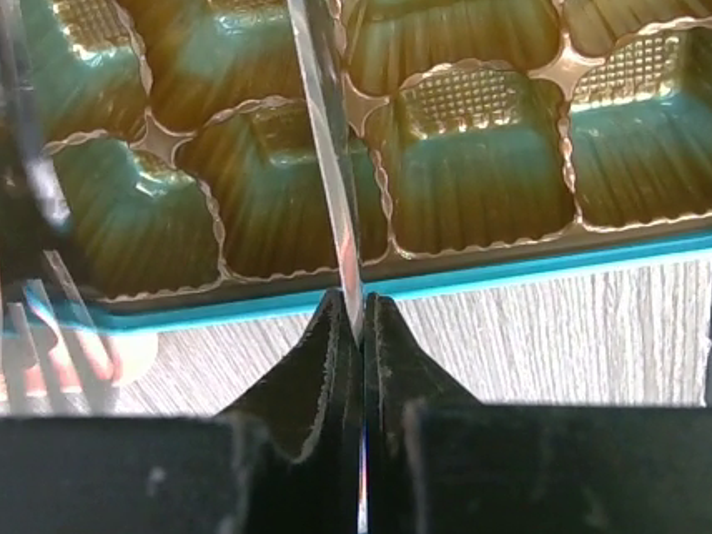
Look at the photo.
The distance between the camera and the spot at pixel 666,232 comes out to 14.4 cm.
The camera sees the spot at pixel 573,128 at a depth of 17.2 cm.
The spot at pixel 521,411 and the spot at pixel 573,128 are 15.3 cm apart.
